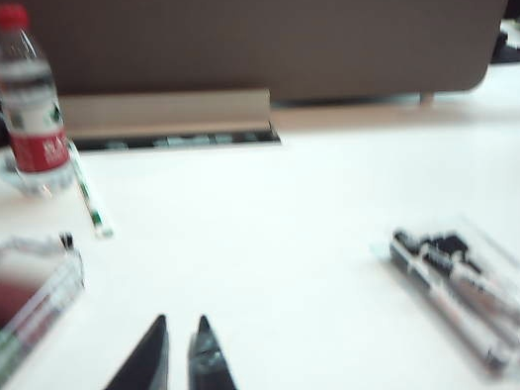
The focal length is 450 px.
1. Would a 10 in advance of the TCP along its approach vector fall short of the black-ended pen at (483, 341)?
No.
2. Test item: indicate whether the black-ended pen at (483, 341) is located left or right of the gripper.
right
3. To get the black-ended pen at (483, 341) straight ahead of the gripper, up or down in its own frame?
Down.
